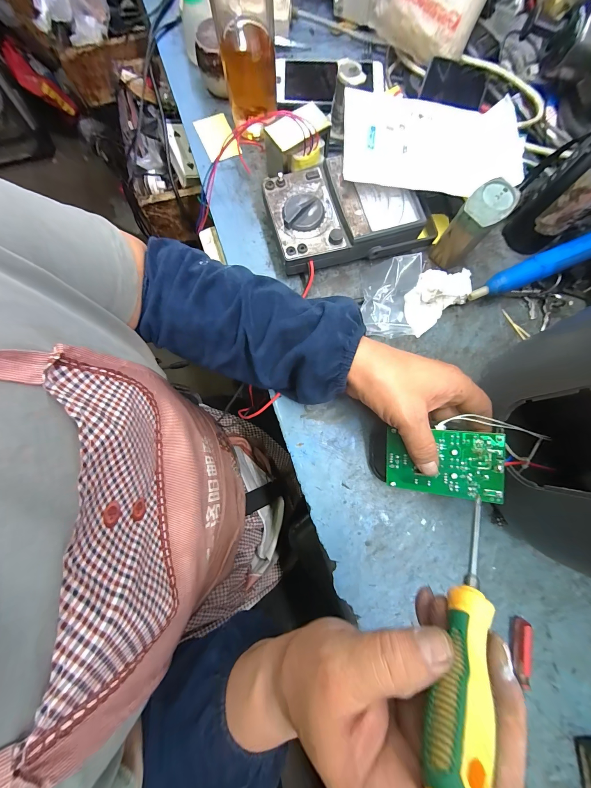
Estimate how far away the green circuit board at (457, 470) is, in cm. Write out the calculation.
Edge pixels: (385, 461), (504, 469)
True size ≈ 11.0 cm
Apparent size = √((504 - 385)² + (469 - 461)²) = 119 px
Focal length ≈ 280 px
Depth = focal length × true size / apparent size = 280 × 11.0 / 119 = 25.9 cm
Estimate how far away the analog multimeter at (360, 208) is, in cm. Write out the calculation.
Edge pixels: (275, 241), (421, 199)
True size ≈ 18.1 cm
Apparent size = √((421 - 275)² + (241 - 199)²) = 152 px
Depth = focal length × true size / apparent size = 280 × 18.1 / 152 = 33.3 cm
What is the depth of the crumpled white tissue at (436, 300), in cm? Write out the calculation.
Edge pixels: (405, 319), (469, 270)
True size ≈ 9.4 cm
Apparent size = √((469 - 405)² + (319 - 270)²) = 81 px
Depth = focal length × true size / apparent size = 280 × 9.4 / 81 = 32.5 cm
